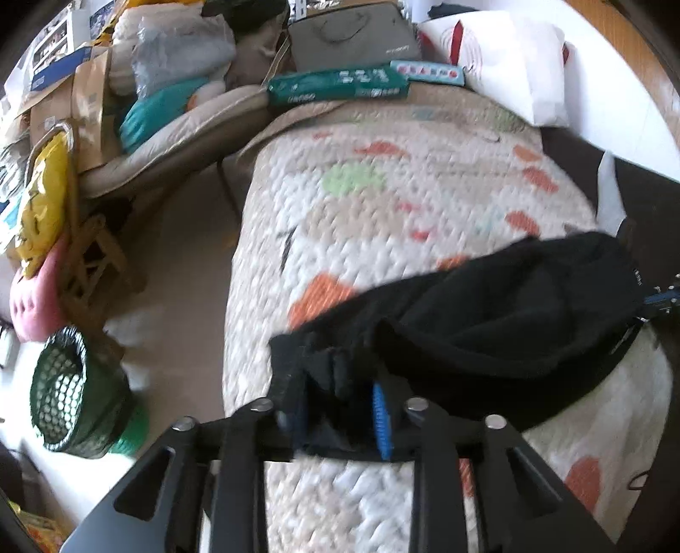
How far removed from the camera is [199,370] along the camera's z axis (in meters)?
0.533

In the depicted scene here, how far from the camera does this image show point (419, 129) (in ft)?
1.522

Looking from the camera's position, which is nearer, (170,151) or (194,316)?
(170,151)

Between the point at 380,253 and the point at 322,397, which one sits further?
the point at 380,253

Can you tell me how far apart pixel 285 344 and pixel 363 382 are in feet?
0.369

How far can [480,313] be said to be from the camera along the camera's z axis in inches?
7.10

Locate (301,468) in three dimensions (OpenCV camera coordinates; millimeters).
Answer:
(-27, 134, 157)

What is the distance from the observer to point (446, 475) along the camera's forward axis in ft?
0.151

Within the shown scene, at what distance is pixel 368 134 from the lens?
44.6 centimetres

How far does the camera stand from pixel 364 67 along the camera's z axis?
0.512 m

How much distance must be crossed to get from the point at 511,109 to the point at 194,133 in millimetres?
784

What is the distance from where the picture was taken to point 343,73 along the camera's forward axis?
487 mm

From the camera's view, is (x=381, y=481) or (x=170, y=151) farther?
(x=170, y=151)

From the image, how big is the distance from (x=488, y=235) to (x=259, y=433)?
12.81 inches

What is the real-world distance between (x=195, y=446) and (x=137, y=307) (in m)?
0.839

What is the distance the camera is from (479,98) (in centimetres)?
51.5

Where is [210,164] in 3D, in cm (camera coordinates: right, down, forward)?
(-30.0, -28.5, 51.6)
